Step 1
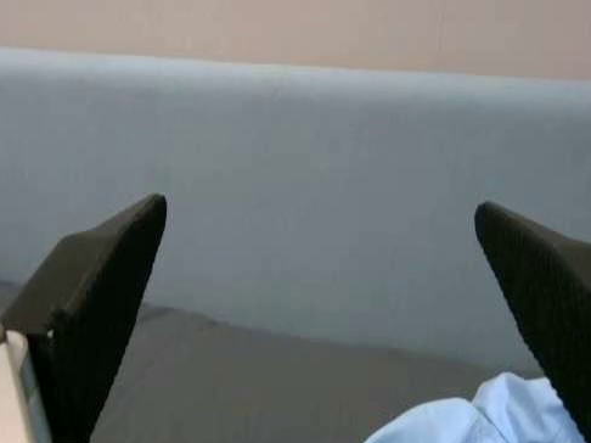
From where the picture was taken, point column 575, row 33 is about 72 cm away.
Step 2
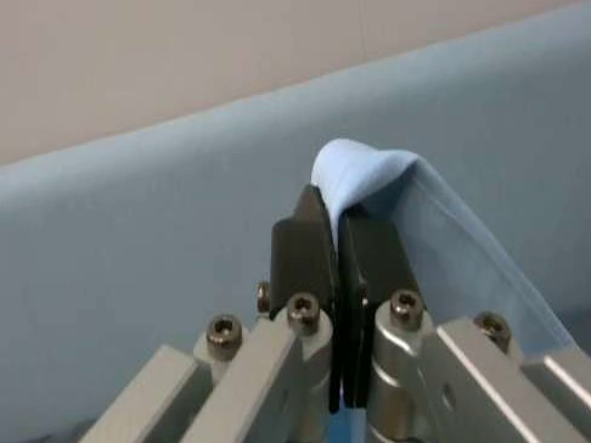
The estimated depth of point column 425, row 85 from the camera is 61 cm.
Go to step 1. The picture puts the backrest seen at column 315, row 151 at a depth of 69 cm.
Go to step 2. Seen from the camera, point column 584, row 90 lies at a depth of 61 cm.
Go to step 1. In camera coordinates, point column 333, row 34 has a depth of 77 cm.
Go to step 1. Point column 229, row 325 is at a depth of 71 cm.
